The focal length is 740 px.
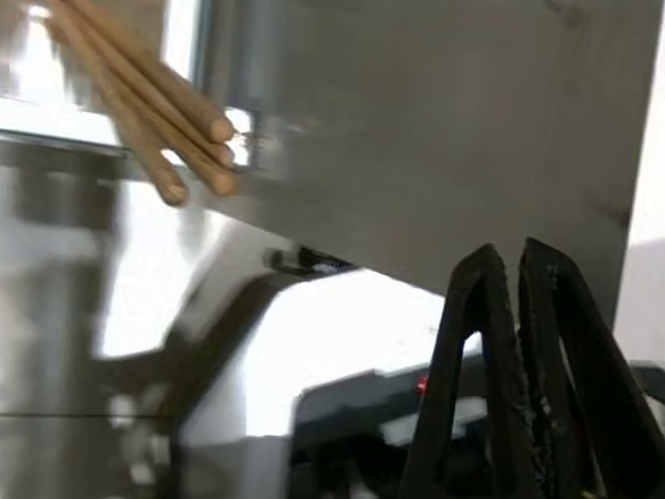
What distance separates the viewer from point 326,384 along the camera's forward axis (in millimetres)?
650

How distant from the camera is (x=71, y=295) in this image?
82.9cm

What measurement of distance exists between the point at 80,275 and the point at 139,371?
0.121 meters

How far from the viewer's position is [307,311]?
0.648 m

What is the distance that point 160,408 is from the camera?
2.826ft

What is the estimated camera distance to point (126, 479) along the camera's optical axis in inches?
34.40

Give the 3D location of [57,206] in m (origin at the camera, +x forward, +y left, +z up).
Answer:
(0.806, 0.272, 0.042)

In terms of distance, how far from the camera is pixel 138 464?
0.874 m

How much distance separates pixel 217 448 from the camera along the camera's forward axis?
0.631 metres

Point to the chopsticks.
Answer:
(145,106)

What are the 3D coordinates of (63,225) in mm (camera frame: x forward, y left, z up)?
(811, 269, 22)

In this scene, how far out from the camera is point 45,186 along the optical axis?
799mm
